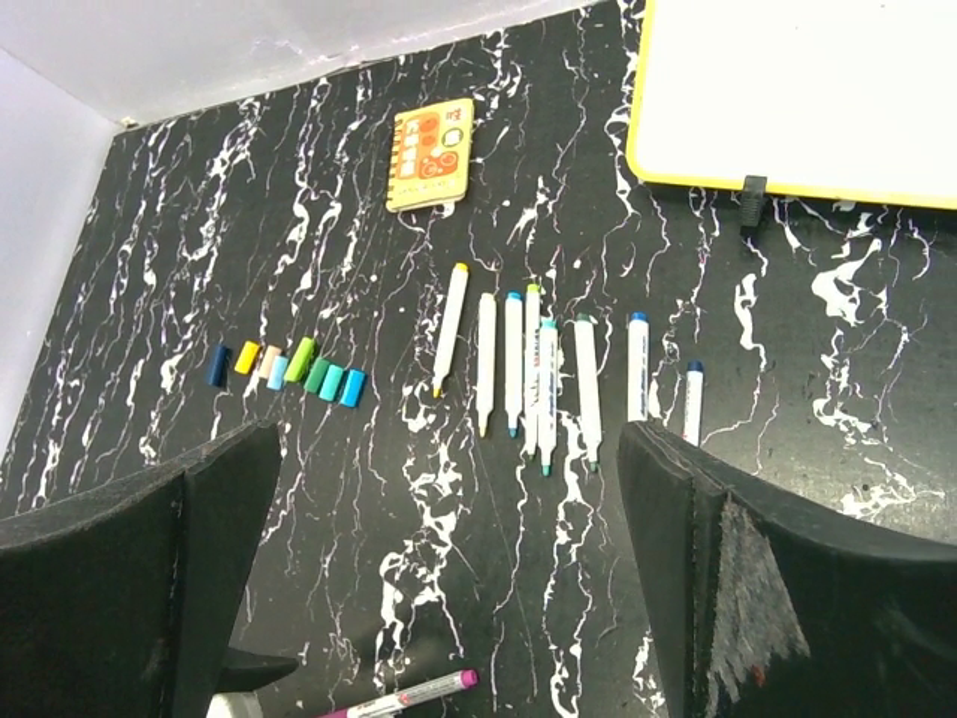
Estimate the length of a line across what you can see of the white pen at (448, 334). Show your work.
Real size ≈ 11.2 cm
Endpoints: (436, 397), (462, 263)
Size in the image = √((462 − 436)² + (397 − 263)²) = 136 px
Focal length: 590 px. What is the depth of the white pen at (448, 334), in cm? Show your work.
Depth = focal length × real size / size in the image = 590 × 11.2 / 136 = 48.6 cm
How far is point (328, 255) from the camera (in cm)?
56.5
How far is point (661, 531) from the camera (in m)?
0.116
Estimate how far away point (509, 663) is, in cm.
38.0
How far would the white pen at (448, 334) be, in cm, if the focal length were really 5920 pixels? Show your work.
Depth = focal length × real size / size in the image = 5920 × 11.2 / 136 = 487.5 cm
